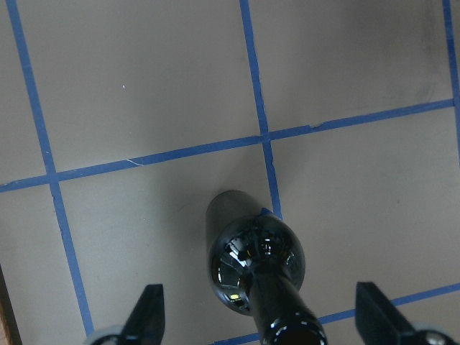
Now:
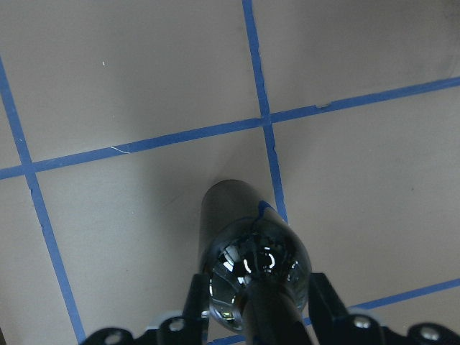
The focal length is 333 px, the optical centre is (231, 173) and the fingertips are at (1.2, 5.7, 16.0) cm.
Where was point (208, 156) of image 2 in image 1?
[212, 169]
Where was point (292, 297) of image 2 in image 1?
[290, 279]
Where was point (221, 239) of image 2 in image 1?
[226, 234]
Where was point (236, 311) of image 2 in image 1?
[242, 291]
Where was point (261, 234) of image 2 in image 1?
[262, 228]
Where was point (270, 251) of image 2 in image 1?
[270, 242]
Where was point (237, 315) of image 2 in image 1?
[243, 295]
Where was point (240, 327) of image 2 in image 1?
[245, 304]
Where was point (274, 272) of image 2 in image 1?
[273, 255]
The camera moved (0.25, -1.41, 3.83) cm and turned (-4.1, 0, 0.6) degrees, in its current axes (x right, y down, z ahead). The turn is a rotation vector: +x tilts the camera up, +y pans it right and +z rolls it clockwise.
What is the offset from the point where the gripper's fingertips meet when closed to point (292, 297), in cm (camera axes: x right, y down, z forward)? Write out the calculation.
Same point in image 1: (290, 279)
Lens distortion: small
Without the rotation = (290, 279) rotated by (4.1, 0, -0.6) degrees = (290, 253)
Parallax in y = 253 - 297 = -44 px
Pixels from centre = 253 - 173 = 80 px
Depth = (focal length * move down - pixels from centre * move ahead) / parallax = (333 * (-1.41) - 80 * 3.83) / (-44) = (-469.53 - 306.4) / (-44) = -775.93 / (-44) = 17.6 cm
Right of the camera = (x - centre x) * depth / focal length = (292 - 231) * 17.6 / 333 = 3.2 cm
Down from the camera = (y - centre y) * depth / focal length = (297 - 173) * 17.6 / 333 = 6.6 cm
From the fingertips = (right, down, depth) - fingertips = (3.2, 6.6, 17.6) - (1.2, 5.7, 16.0) = (2.0, 0.9, 1.6) cm
Is that point where the fingertips would close? maybe
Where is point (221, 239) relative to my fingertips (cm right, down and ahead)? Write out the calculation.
Same point in image 1: (226, 234)
Lens distortion: small
Without the rotation = (226, 234) rotated by (4.1, 0, -0.6) degrees = (227, 210)
Parallax in y = 210 - 239 = -29 px
Pixels from centre = 210 - 173 = 37 px
Depth = (focal length * move down - pixels from centre * move ahead) / parallax = (333 * (-1.41) - 37 * 3.83) / (-29) = (-469.53 - 141.71) / (-29) = -611.24 / (-29) = 21.1 cm
Right of the camera = (x - centre x) * depth / focal length = (221 - 231) * 21.1 / 333 = -0.6 cm
Down from the camera = (y - centre y) * depth / focal length = (239 - 173) * 21.1 / 333 = 4.2 cm
From the fingertips = (right, down, depth) - fingertips = (-0.6, 4.2, 21.1) - (1.2, 5.7, 16.0) = (-1.8, -1.5, 5.1) cm
Is that point where the fingertips would close? no
